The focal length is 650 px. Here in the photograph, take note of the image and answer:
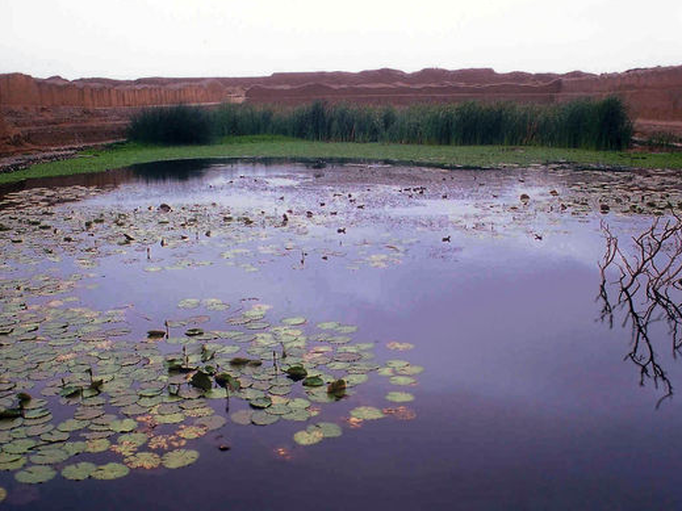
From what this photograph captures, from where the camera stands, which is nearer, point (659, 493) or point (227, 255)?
point (659, 493)

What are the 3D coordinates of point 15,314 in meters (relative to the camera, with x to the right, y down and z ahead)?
(-2.13, 0.39, 4.24)

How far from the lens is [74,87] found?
19.7 meters

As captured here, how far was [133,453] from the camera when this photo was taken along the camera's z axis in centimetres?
267

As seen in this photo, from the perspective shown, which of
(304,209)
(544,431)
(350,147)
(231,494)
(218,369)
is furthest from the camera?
(350,147)

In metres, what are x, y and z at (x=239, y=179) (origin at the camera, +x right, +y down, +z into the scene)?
(-1.80, -1.36, 11.54)

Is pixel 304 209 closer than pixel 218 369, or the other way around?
pixel 218 369

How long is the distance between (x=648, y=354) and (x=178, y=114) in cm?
1702

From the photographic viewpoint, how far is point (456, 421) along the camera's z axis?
2988mm

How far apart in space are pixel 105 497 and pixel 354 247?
13.1 feet

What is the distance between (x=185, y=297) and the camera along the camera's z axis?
469 centimetres

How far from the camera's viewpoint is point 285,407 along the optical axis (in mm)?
3050

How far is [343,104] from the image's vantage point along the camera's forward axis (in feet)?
67.4

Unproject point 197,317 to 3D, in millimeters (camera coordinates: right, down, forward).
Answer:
(-937, 404, 4246)

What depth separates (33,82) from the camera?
17.8m

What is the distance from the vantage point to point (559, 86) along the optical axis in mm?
29371

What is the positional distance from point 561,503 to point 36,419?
225 centimetres

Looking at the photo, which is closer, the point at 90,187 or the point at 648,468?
the point at 648,468

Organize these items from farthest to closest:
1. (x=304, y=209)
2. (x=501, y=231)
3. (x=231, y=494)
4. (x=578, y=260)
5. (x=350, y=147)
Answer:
(x=350, y=147), (x=304, y=209), (x=501, y=231), (x=578, y=260), (x=231, y=494)

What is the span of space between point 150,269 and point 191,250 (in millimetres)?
722

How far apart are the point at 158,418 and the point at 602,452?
1951 millimetres

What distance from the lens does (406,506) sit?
239 cm

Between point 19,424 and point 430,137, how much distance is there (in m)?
16.3
